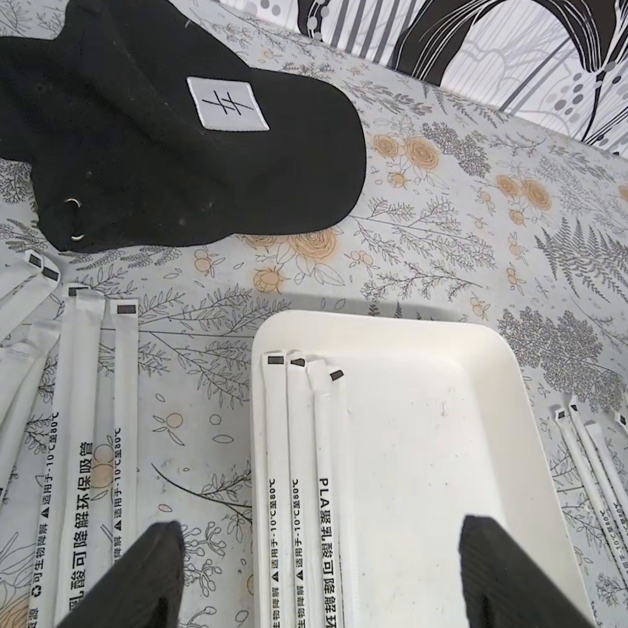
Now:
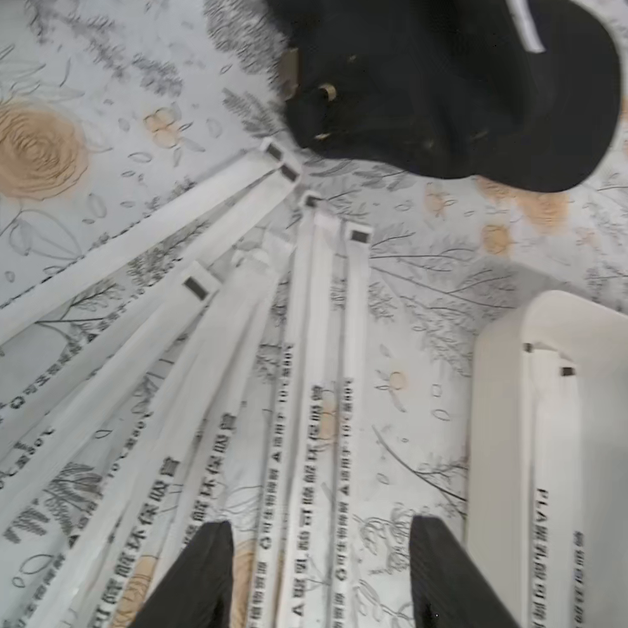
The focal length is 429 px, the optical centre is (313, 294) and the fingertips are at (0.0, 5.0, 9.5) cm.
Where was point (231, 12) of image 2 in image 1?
out of view
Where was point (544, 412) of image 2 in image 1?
[321, 413]
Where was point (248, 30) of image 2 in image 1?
[9, 170]
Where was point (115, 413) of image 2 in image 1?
out of view
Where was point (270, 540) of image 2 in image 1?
[40, 587]
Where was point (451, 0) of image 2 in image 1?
[124, 113]
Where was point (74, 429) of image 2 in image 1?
out of view
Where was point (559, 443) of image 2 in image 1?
[336, 436]
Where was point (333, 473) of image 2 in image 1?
[110, 514]
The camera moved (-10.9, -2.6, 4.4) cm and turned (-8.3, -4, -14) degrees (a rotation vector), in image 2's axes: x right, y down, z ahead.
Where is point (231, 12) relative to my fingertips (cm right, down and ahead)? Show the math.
Match in image 1: out of view, so can't triangulate
Depth ~ 21.2 cm
Right of the camera ~ -4.1 cm
Down from the camera ~ -13.1 cm
From the fingertips = (right, down, depth) - fingertips = (-4.1, -13.1, 21.2) - (0.0, 5.0, 9.5) = (-4.1, -18.1, 11.7) cm
Would the fingertips close on that exact spot? no
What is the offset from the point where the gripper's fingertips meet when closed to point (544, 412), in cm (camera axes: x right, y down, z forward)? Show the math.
Match in image 1: (321, 413)
Lens distortion: small
With the camera's turn undone = (321, 413) rotated by (8.3, 4, 14) degrees = (329, 351)
Shift in x = 329 - 544 = -215 px
Pixels from centre = 329 - 313 = 16 px
Depth = (focal length * move right - pixels from centre * move ahead) / shift = (429 * (-10.9) - 16 * 4.4) / (-215) = (-4676.1 - 70.4) / (-215) = -4746.5 / (-215) = 22.1 cm
Right of the camera ~ 11.9 cm
Down from the camera ~ 5.7 cm
From the fingertips = (right, down, depth) - fingertips = (11.9, 5.7, 22.1) - (0.0, 5.0, 9.5) = (11.9, 0.7, 12.6) cm
Would the fingertips close on that exact spot? no
